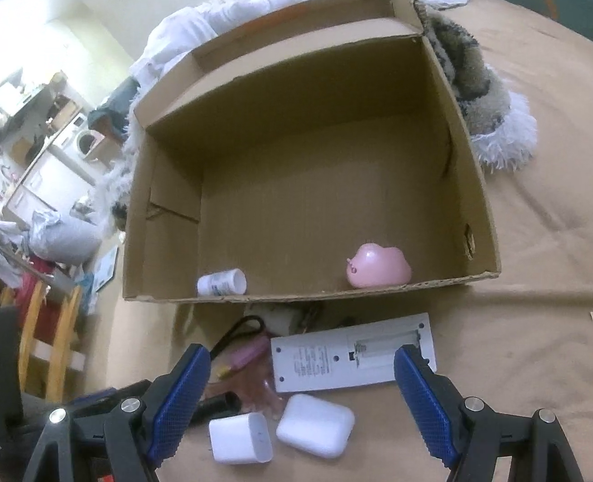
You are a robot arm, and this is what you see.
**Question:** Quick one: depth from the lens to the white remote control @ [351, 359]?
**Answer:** 18.0 cm.

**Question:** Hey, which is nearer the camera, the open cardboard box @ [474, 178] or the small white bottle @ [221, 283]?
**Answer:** The open cardboard box.

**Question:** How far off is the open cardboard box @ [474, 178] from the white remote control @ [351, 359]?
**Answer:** 14.4 cm.

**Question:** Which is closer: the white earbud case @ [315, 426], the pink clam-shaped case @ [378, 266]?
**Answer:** The white earbud case.

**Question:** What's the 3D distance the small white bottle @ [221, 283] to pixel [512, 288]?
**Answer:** 25.8 cm.

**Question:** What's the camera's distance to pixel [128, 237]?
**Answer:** 22.7 cm.

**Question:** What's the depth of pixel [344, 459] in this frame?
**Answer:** 15.1 cm.

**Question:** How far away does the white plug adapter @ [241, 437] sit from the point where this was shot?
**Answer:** 16.8 cm.

